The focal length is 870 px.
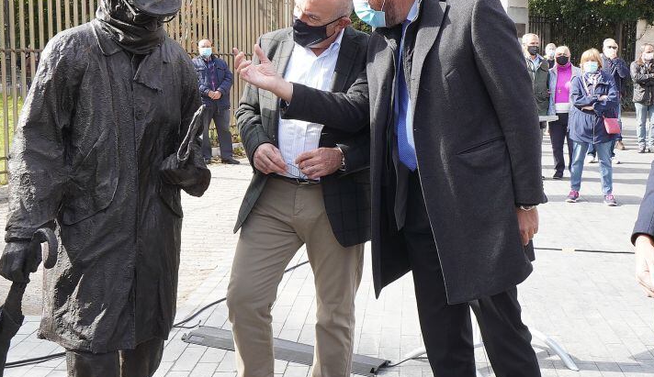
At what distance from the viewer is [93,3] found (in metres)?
11.3

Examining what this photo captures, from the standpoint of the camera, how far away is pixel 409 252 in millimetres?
3550

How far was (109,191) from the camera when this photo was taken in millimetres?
3219

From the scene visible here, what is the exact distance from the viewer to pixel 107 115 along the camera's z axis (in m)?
3.23

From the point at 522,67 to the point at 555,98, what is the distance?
10290 mm

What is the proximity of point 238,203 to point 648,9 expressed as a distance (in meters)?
19.7

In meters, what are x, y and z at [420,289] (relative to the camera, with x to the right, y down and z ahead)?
(0.38, 0.41, 3.50)

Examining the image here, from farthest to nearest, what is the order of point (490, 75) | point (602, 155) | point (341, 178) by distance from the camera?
point (602, 155), point (341, 178), point (490, 75)

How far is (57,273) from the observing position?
323 cm

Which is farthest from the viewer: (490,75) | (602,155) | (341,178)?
(602,155)

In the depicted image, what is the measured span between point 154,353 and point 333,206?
0.97m

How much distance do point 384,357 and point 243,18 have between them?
11.0 meters

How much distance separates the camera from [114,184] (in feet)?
10.6

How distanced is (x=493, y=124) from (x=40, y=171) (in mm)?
1650

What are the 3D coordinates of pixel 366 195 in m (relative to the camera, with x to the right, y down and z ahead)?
(0.18, 0.03, 3.85)

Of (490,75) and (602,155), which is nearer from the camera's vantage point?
(490,75)

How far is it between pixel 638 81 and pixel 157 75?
15.1m

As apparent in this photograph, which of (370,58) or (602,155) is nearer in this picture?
(370,58)

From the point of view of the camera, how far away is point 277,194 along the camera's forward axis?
12.6ft

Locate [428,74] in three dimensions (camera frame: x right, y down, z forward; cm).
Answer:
(38, -43, 327)

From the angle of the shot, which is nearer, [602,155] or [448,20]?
[448,20]

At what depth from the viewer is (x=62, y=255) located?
3.23 metres

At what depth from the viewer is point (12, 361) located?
481 centimetres
